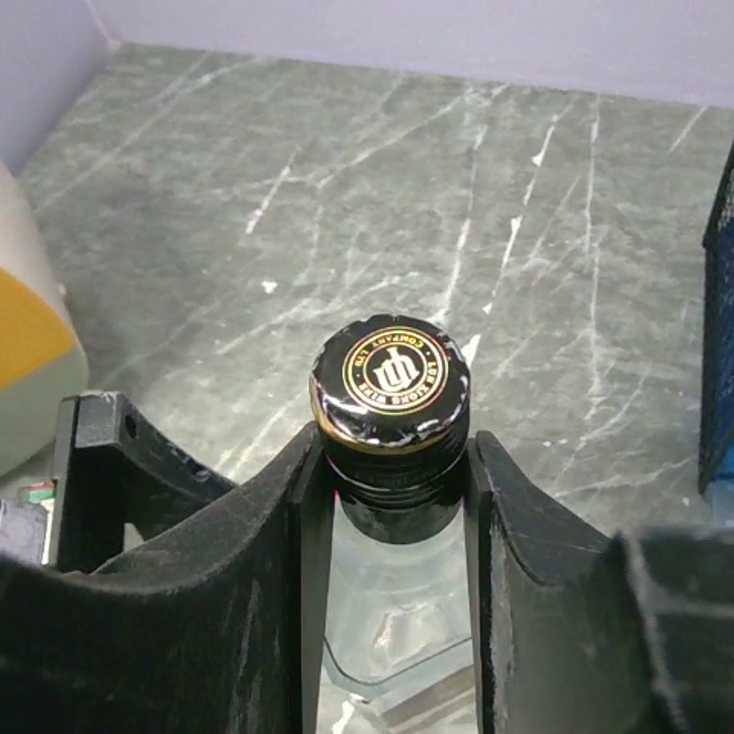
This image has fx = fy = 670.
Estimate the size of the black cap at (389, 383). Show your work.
True size ~ 3.6 cm
Endpoints: (389, 315), (389, 509)
Size in pixels = 509 - 315 = 194 px
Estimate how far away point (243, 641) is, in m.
0.076
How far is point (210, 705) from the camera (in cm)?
6.6
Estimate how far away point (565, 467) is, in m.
0.436
